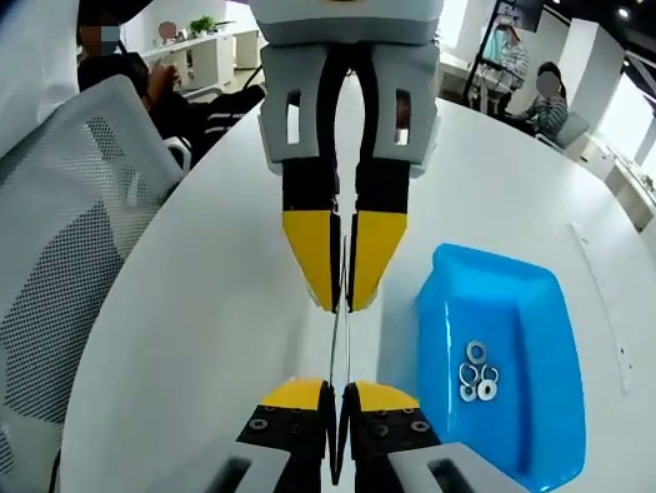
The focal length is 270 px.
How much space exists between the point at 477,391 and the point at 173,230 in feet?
0.939

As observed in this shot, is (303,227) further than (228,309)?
No

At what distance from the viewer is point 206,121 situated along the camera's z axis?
0.709 metres

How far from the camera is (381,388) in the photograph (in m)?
0.096

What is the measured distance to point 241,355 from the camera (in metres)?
0.156

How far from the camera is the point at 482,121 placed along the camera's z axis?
54.1 centimetres

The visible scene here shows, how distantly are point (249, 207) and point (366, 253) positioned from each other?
17.1 cm

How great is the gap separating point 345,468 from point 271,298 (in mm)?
127

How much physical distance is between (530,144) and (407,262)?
25.48 inches

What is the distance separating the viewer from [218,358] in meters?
0.152

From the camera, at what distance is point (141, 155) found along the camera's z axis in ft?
0.740

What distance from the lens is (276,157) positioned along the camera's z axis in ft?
0.348

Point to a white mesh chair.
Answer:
(54, 282)

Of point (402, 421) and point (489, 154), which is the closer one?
point (402, 421)

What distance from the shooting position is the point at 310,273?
0.111m

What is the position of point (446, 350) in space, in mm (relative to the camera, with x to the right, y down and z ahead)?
(64, 56, 125)

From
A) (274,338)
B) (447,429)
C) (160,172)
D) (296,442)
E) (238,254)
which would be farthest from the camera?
(160,172)

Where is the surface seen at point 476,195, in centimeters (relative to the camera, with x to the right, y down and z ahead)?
(19.3, -6.9, 30.2)

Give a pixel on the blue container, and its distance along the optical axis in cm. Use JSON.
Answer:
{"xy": [515, 332], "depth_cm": 17.6}
